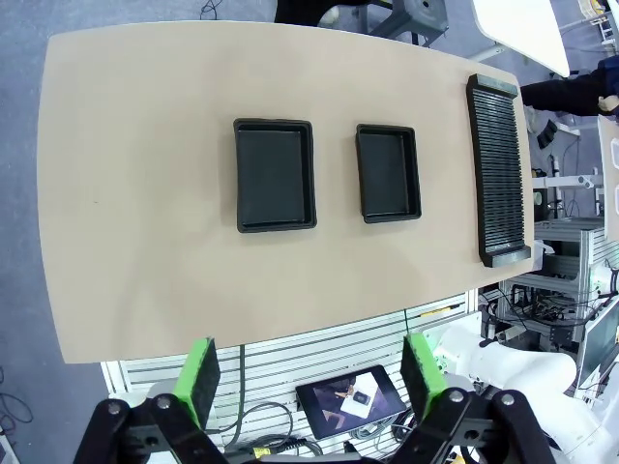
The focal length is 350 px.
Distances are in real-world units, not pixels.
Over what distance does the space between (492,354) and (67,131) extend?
104.9 cm

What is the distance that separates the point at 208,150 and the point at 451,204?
0.54 meters

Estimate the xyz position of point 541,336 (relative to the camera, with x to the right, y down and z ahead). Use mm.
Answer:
(1806, 787, 2218)

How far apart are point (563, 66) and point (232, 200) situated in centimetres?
133.4

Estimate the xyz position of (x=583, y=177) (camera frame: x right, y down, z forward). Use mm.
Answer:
(1304, -280, 1274)

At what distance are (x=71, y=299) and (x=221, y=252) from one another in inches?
11.11

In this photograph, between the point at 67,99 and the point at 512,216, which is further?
the point at 512,216

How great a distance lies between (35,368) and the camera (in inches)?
44.26

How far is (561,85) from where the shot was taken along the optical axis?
1.63 meters

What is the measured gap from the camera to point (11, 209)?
106.0 cm

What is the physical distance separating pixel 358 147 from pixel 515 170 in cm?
49.8

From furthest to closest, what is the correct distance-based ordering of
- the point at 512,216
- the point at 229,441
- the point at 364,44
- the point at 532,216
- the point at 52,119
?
the point at 532,216
the point at 512,216
the point at 229,441
the point at 364,44
the point at 52,119

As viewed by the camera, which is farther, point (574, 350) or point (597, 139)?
point (597, 139)

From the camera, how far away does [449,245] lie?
2.507 feet

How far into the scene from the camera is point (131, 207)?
51.8cm

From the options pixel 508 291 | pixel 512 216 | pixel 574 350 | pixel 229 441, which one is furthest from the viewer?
pixel 508 291

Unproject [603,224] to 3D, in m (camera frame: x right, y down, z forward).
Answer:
(1.605, -0.063, 1.417)

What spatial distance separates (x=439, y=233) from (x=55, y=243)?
0.77 metres

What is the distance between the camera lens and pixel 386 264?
0.70 m

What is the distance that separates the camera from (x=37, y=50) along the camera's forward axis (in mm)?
1024

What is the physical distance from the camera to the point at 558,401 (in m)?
0.54

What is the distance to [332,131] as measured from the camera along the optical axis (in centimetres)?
64.0

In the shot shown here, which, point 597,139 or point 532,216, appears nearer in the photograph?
point 532,216
